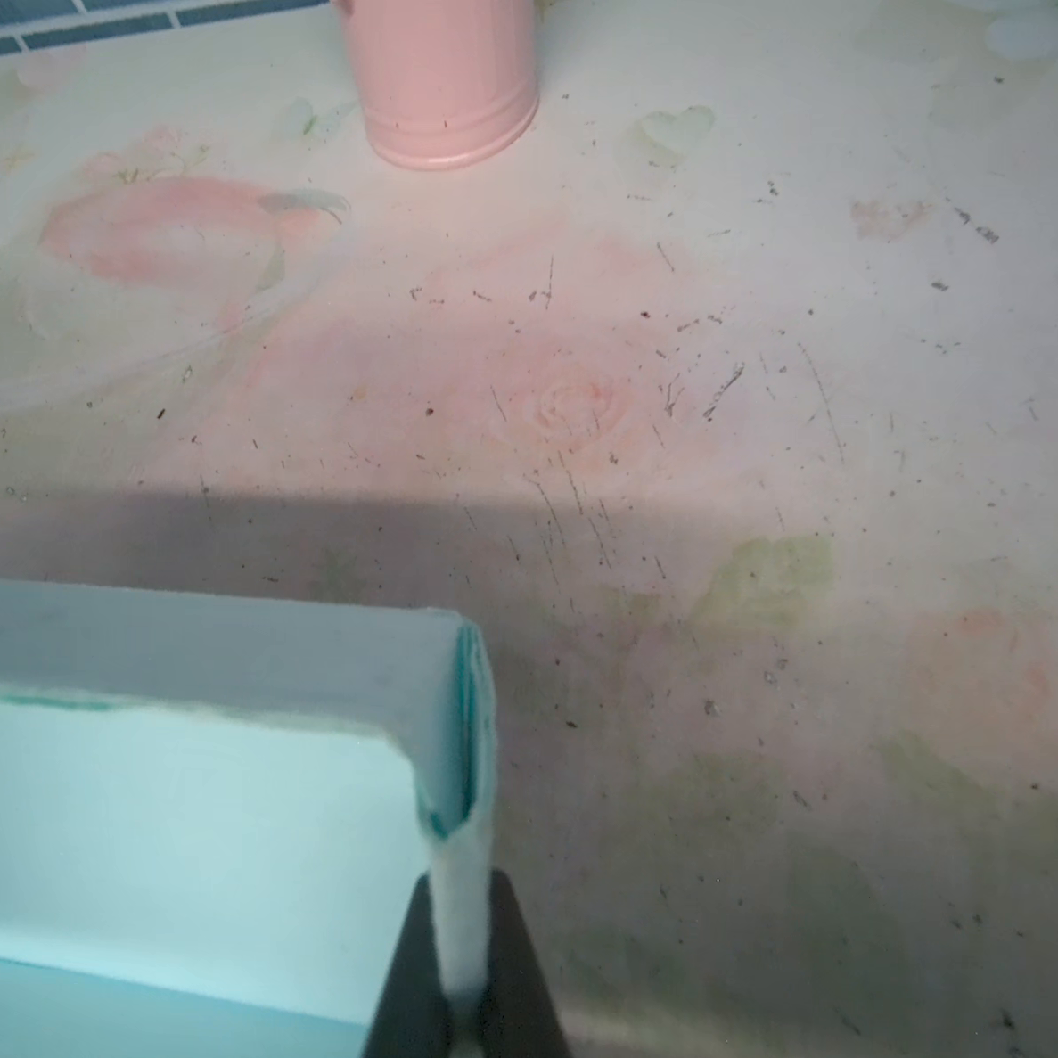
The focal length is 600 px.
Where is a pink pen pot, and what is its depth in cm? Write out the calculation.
Location: (444, 57)
Endpoints: (356, 84), (536, 84)
Span in the image = 536 - 356 = 180 px
Physical span ≈ 8.6 cm
Depth = focal length × physical span / span in the image = 600 × 8.6 / 180 = 28.7 cm
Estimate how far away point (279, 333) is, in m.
0.277
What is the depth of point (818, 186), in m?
0.262
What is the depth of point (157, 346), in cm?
28.7
